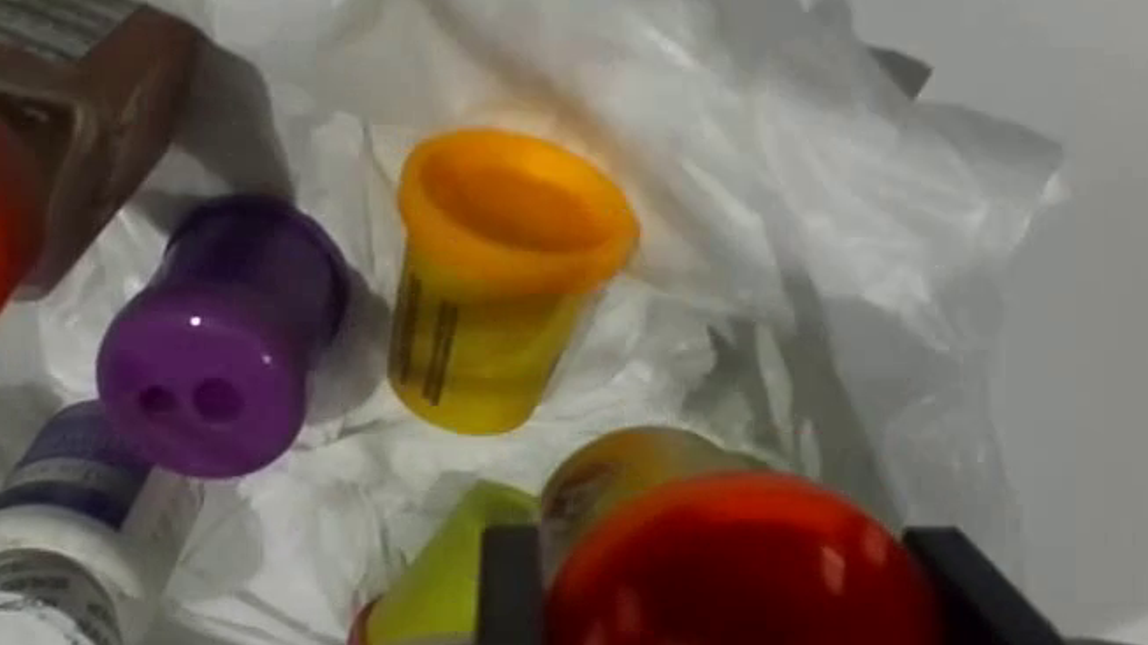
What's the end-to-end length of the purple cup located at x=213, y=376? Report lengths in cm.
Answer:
7.0 cm
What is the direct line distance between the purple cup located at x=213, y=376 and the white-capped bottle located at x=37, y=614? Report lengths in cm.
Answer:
6.4 cm
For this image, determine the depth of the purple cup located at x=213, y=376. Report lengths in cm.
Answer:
27.0 cm
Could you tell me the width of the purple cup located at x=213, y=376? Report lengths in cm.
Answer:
4.0 cm
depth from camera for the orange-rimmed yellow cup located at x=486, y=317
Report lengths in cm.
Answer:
26.8 cm
